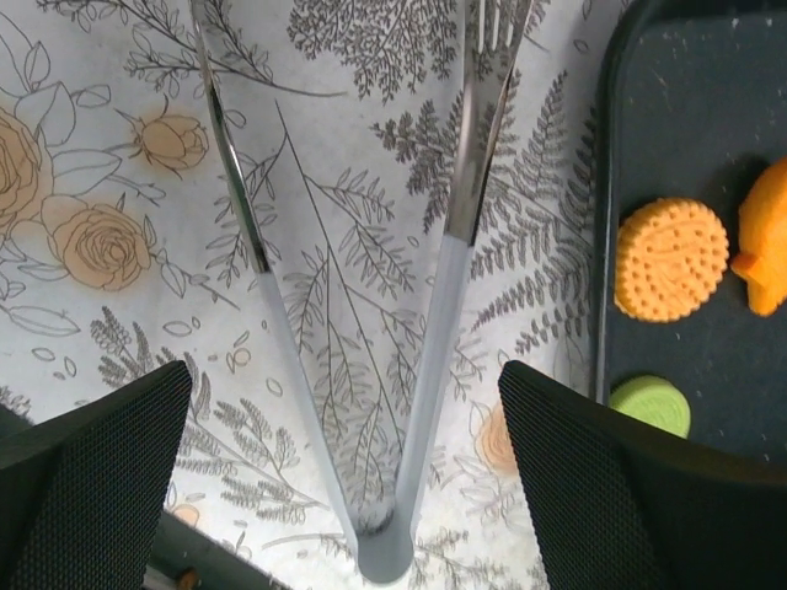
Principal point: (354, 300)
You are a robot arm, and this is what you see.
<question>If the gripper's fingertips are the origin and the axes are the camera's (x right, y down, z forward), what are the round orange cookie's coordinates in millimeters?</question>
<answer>(121, -40, 46)</answer>
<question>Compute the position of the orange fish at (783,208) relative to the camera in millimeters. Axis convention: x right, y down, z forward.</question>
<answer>(160, -34, 195)</answer>
